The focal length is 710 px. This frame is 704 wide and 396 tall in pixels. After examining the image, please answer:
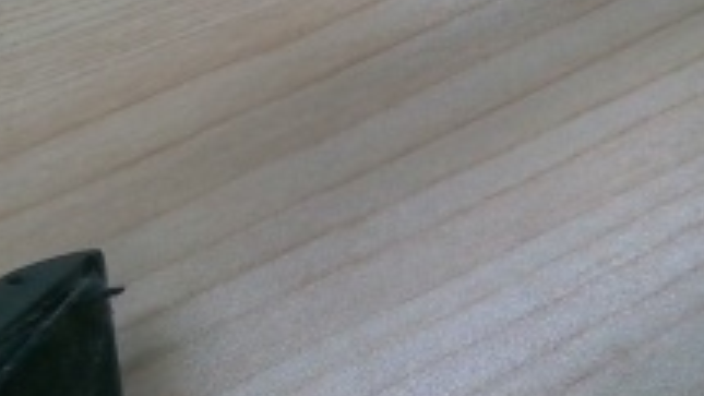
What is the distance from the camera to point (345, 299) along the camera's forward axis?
103mm

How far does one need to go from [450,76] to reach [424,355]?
49mm

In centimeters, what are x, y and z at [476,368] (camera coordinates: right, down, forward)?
(1.7, 2.4, 9.7)

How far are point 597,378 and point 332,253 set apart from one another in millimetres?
42

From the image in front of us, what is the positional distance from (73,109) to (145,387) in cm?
5.1

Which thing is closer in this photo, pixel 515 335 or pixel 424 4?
pixel 515 335

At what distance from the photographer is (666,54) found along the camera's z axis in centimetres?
12.2

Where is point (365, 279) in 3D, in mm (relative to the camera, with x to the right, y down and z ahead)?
(2, 12, 104)

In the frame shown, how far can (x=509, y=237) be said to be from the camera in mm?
106

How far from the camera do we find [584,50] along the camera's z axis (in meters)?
0.123

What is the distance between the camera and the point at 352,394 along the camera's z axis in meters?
0.096

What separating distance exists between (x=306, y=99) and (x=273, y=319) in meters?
0.039

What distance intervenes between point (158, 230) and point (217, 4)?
0.046m

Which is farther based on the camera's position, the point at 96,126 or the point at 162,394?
the point at 96,126

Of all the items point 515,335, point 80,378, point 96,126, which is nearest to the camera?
point 80,378

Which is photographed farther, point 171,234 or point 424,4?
point 424,4

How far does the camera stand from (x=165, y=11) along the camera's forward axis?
132 mm

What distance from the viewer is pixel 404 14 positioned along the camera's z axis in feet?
0.424

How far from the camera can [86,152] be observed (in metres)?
0.118

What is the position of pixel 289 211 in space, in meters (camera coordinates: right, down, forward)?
(-0.009, 0.002, 0.111)

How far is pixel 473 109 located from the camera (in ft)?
0.387

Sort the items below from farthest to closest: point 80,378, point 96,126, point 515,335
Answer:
point 96,126 > point 515,335 > point 80,378
